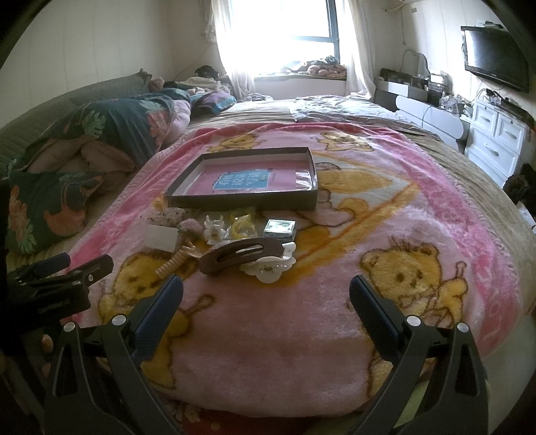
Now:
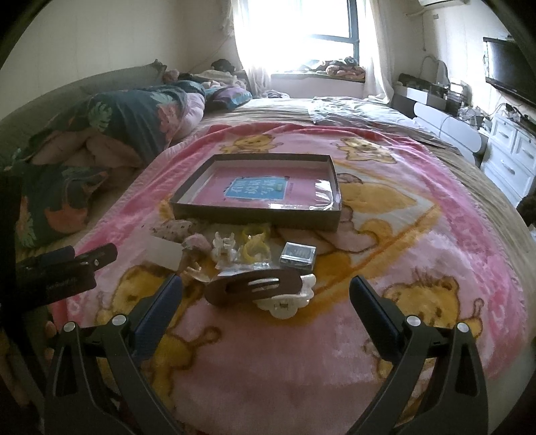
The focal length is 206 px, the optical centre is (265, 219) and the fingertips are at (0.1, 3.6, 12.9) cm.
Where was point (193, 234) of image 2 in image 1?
[186, 219]
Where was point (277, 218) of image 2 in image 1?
[261, 201]
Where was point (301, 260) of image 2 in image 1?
[283, 232]
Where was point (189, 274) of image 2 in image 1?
[184, 252]
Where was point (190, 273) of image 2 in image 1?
[185, 251]
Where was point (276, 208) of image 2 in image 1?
[260, 192]
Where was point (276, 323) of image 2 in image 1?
[263, 286]
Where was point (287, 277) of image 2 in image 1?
[270, 244]
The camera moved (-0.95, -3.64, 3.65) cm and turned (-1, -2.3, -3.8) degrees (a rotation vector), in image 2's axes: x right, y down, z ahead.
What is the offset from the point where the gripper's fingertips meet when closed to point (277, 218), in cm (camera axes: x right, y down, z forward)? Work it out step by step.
Match in image 1: (261, 201)
Lens distortion: small
Without the rotation = (261, 201) rotated by (1, 2.3, 3.8) degrees = (271, 197)
Shift in y = 197 - 218 = -21 px
Pixels from centre = 197 - 219 = -22 px
Depth = (focal length * move down - pixels from centre * move ahead) / shift = (206 * (-3.64) - (-22) * 3.65) / (-21) = (-749.84 - (-80.3)) / (-21) = -669.54 / (-21) = 31.9 cm
Right of the camera ~ 1.8 cm
Down from the camera ~ -0.3 cm
From the fingertips = (right, down, depth) - fingertips = (1.8, -0.3, 31.9) - (0.1, 3.6, 12.9) = (1.7, -3.9, 19.0) cm
Between the fingers? no
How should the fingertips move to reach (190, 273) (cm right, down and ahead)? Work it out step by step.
Match in image 1: (185, 251)
Lens distortion: too large to triangulate
Depth by eye ~ 24.6 cm
Right of the camera ~ -9.7 cm
Down from the camera ~ 6.9 cm
From the fingertips = (right, down, depth) - fingertips = (-9.7, 6.9, 24.6) - (0.1, 3.6, 12.9) = (-9.8, 3.3, 11.7) cm
Between the fingers? no
